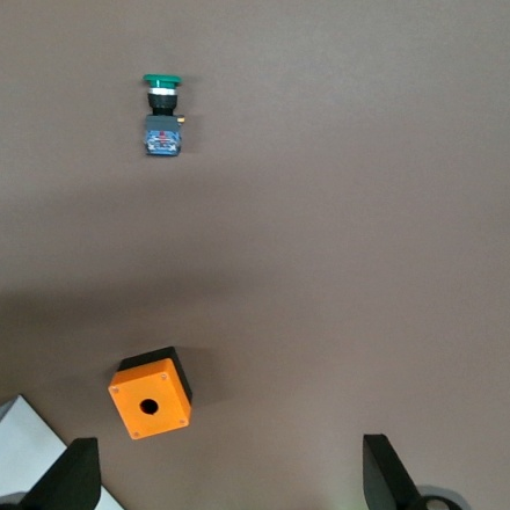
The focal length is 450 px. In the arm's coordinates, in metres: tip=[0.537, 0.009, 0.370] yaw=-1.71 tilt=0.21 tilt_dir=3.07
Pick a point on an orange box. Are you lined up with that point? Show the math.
Orange box: pixel (148, 387)
Where the gripper would land: (242, 227)
Error right in the image ≈ -0.111 m
Error up in the image ≈ -0.171 m
Image right, in the arm's axes = (cos(yaw), sin(yaw)) = (cos(-1.71), sin(-1.71)) = (-0.139, -0.990)
Image up, in the arm's axes = (-sin(yaw), cos(yaw)) = (0.990, -0.139)
Move = error right · image right + error up · image up = -0.111 · (-0.139, -0.990) + (-0.171) · (0.990, -0.139) = (-0.154, 0.134) m
New position = tip + move = (0.537, 0.009) + (-0.154, 0.134) = (0.383, 0.143) m
Length of the move = √((-0.154)² + 0.134²) = 0.204 m
Lined up (within 0.02 m)? 0.204 ≥ 0.02, so no
